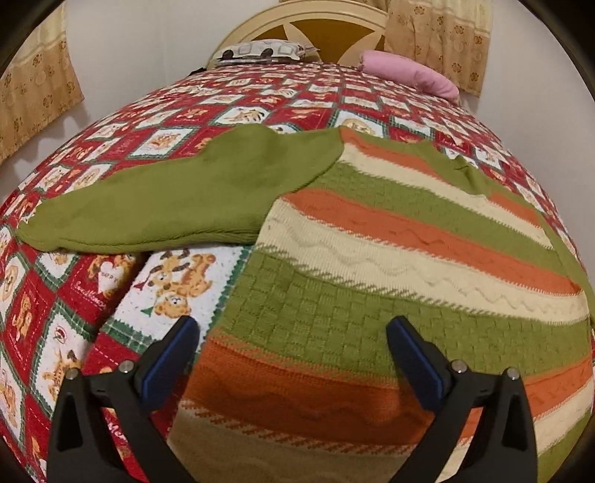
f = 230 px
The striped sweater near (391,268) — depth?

About 5.1 in.

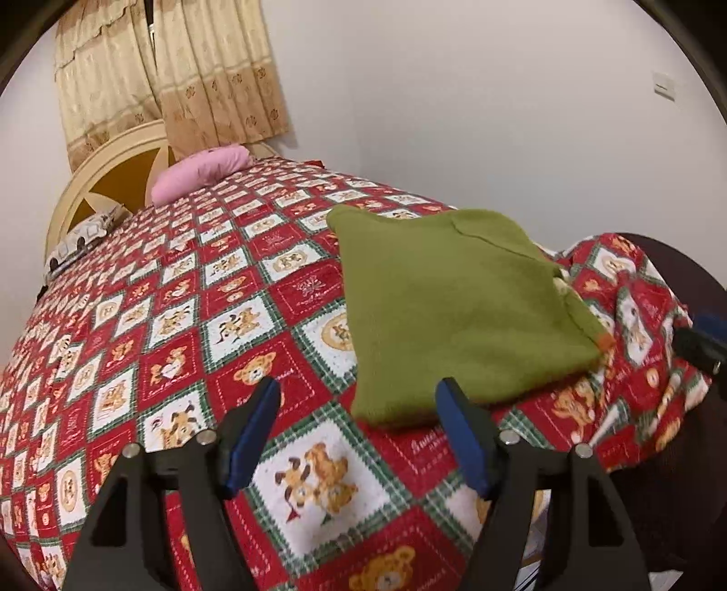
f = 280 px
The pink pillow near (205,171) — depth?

About 41.9 in.

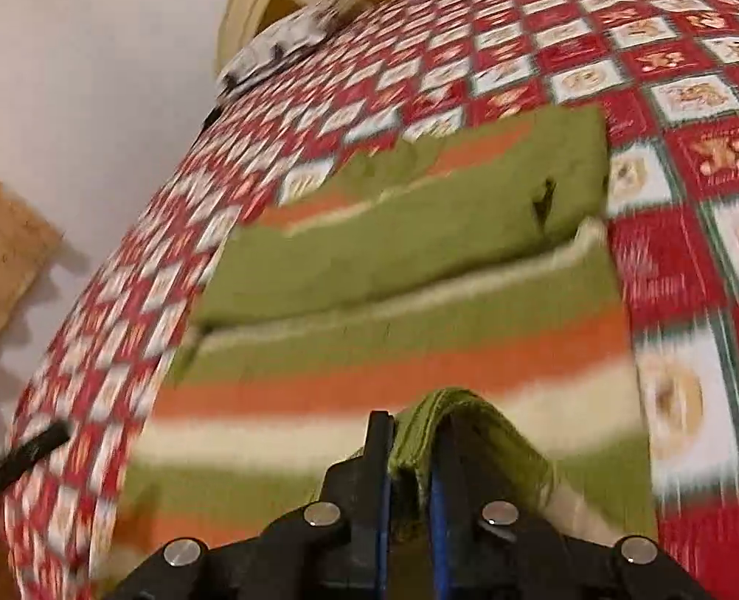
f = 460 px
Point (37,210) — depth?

About 64.1 in.

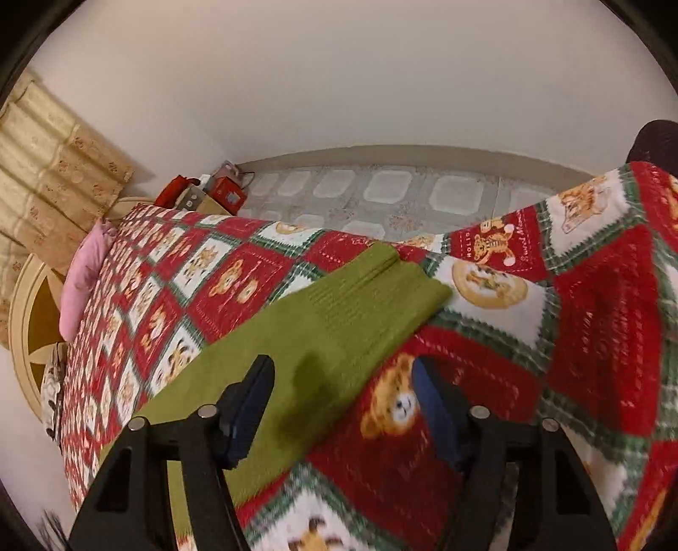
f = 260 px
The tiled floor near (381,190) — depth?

About 42.7 in.

